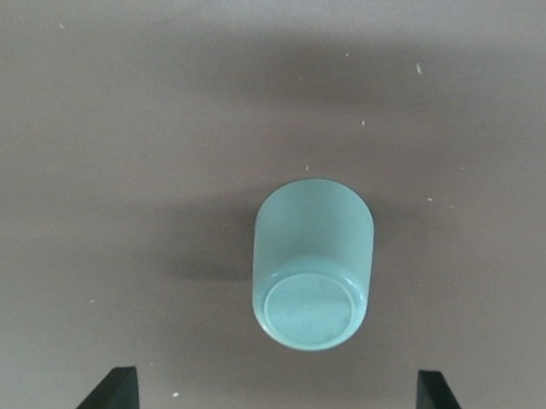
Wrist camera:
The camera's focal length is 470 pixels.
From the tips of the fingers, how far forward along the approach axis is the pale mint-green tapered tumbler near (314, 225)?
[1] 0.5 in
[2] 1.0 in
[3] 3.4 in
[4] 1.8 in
3
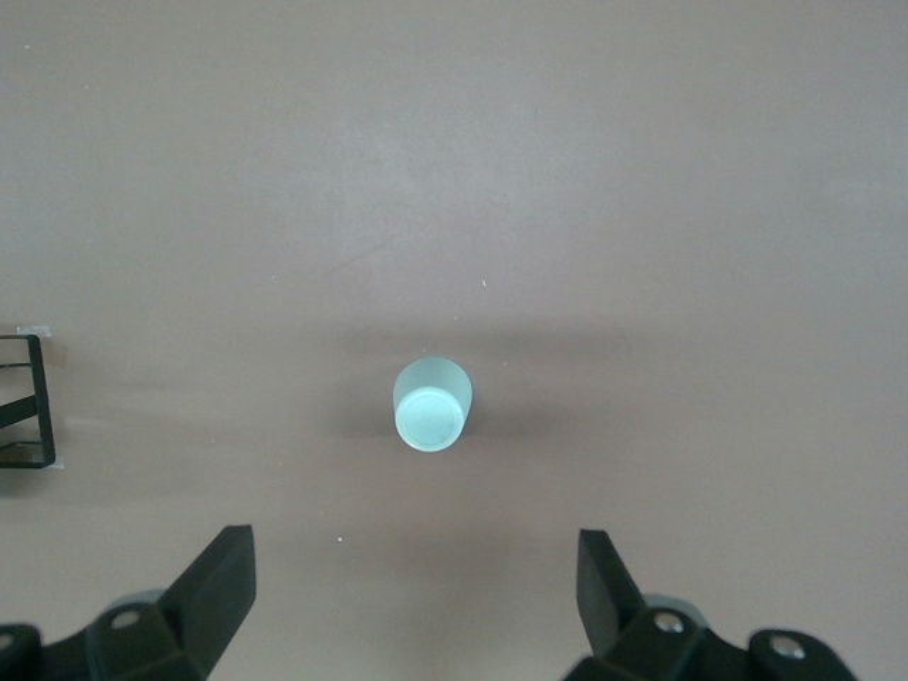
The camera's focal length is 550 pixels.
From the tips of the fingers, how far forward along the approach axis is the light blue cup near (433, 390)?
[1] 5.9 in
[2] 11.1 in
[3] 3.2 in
2
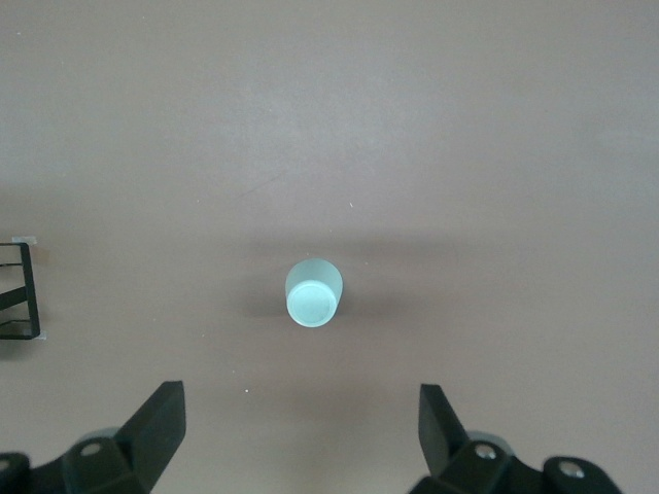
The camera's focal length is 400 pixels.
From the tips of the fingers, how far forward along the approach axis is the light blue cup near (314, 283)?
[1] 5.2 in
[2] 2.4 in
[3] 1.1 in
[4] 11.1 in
4
